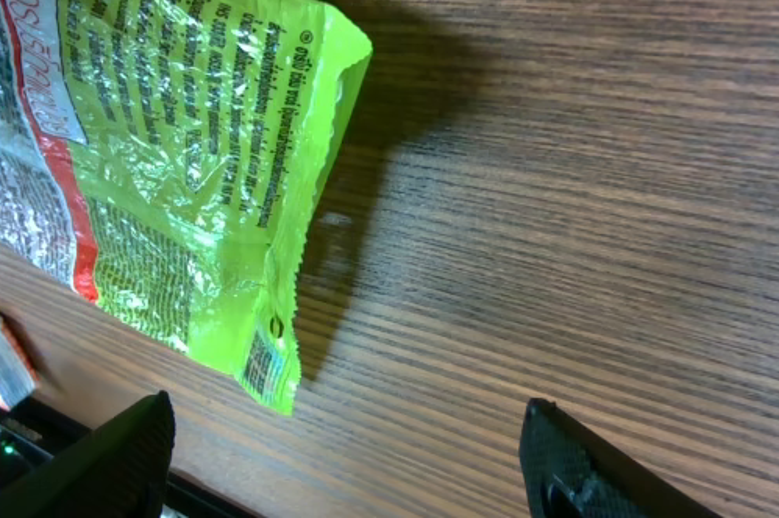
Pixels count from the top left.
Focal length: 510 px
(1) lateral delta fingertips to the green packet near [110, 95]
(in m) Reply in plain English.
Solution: The side offset from the fingertips to the green packet near [110, 95] works out to 0.048 meters left.
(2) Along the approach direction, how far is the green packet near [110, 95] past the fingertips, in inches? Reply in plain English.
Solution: The gripper's remaining advance to be level with the green packet near [110, 95] is 1.3 inches.
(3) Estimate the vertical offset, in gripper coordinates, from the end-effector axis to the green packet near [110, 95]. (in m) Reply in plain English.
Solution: The TCP, moving up or down in the gripper's frame to center on the green packet near [110, 95], needs to go 0.054 meters up.
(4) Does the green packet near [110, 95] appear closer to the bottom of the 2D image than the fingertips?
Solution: No.
